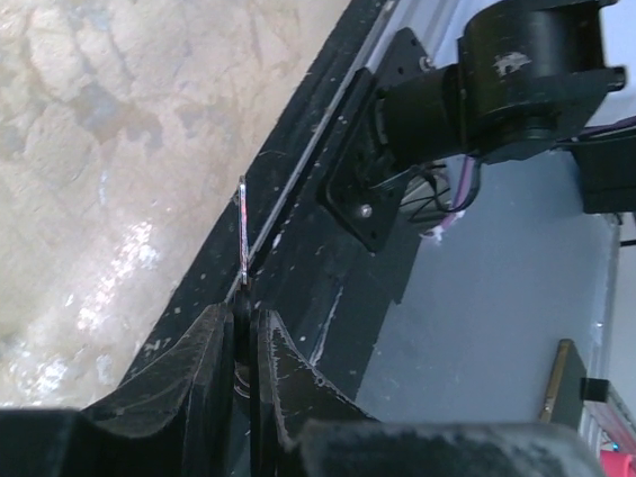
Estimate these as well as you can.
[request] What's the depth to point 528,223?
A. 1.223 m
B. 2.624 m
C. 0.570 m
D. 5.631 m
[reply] C
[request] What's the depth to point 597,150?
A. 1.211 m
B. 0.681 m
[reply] B
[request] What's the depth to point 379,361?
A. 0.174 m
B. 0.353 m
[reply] B
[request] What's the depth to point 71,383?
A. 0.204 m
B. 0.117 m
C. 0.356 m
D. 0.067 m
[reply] A
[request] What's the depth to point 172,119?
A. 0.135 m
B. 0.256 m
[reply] B
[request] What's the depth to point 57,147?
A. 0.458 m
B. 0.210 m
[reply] B
